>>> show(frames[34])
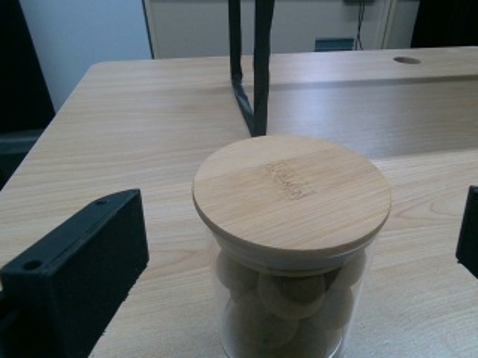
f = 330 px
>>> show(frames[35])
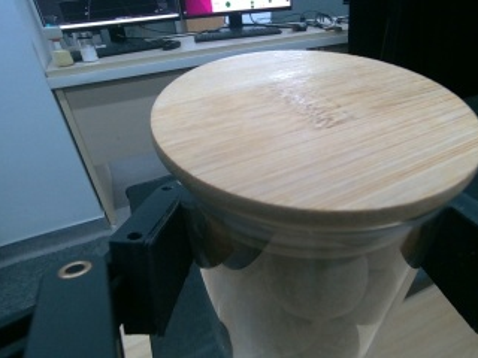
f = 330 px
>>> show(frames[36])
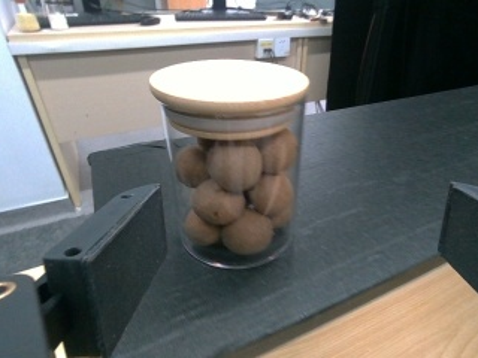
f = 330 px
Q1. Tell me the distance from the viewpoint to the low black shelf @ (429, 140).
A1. 283 millimeters

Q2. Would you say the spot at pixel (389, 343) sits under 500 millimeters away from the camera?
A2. yes

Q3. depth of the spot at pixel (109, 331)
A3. 70 millimeters

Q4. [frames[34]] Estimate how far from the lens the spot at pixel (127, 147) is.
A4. 337 millimeters

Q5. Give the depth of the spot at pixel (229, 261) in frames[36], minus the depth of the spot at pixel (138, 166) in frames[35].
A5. -1687 millimeters

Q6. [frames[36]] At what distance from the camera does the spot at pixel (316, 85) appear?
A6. 1710 millimeters

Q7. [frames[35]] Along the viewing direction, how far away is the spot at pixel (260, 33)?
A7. 1568 millimeters

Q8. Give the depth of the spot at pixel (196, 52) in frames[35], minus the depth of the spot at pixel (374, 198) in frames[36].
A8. 1189 millimeters

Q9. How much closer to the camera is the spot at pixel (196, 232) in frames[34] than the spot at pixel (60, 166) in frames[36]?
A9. 1202 millimeters

